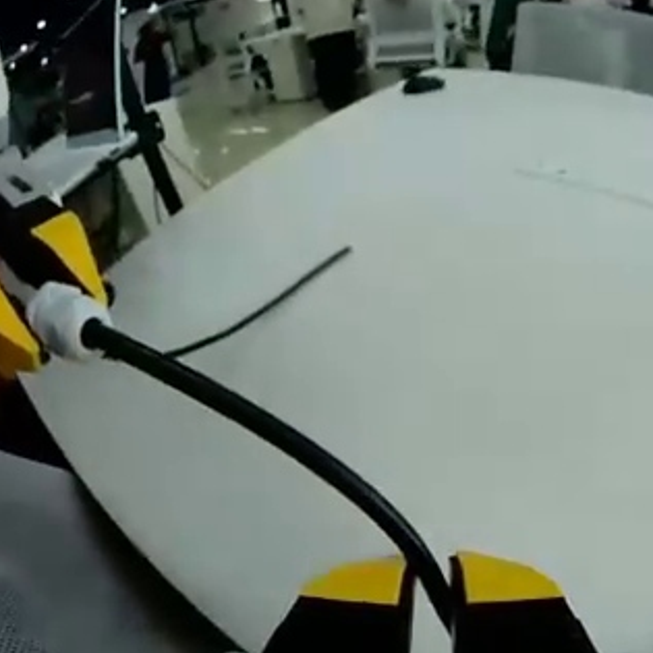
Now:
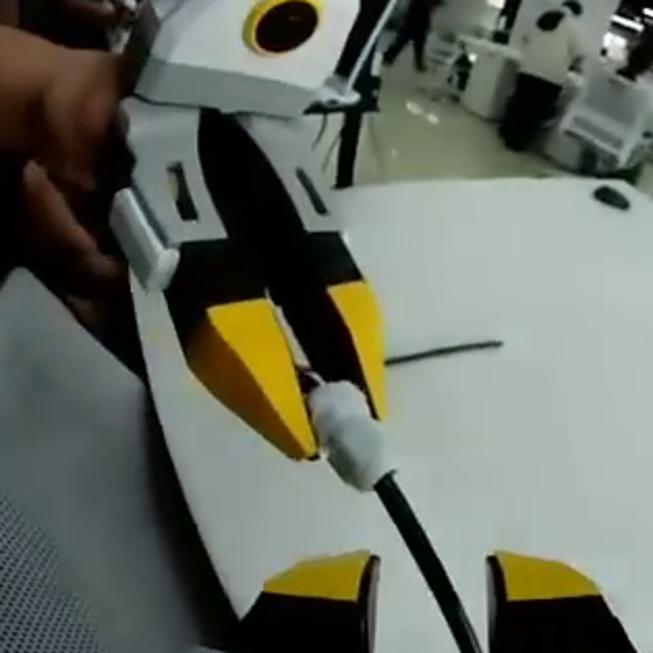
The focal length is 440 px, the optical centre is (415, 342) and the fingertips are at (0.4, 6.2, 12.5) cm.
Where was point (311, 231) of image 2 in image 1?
[18, 205]
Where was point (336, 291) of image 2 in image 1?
[39, 229]
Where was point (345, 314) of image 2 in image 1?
[48, 240]
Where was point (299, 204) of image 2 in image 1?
[7, 194]
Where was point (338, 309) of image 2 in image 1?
[42, 240]
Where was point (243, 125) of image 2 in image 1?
out of view
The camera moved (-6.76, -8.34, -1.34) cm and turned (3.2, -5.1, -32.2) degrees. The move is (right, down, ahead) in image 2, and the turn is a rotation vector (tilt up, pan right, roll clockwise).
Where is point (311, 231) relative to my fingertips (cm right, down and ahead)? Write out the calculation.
Same point in image 1: (18, 205)
Lens distortion: too large to triangulate
Estimated depth ~ 14.2 cm
Right of the camera ~ -3.5 cm
Down from the camera ~ -3.8 cm
From the fingertips = (right, down, depth) - fingertips = (-3.5, -3.8, 14.2) - (0.4, 6.2, 12.5) = (-3.9, -10.0, 1.7) cm
Between the fingers? no
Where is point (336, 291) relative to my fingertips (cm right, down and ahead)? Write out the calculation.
Same point in image 1: (39, 229)
Lens distortion: too large to triangulate
Estimated depth ~ 13.9 cm
Right of the camera = (x - centre x) * depth / focal length = (336 - 415) * 13.9 / 440 = -2.5 cm
Down from the camera = (y - centre y) * depth / focal length = (291 - 342) * 13.9 / 440 = -1.6 cm
From the fingertips = (right, down, depth) - fingertips = (-2.5, -1.6, 13.9) - (0.4, 6.2, 12.5) = (-2.9, -7.8, 1.4) cm
Between the fingers? no
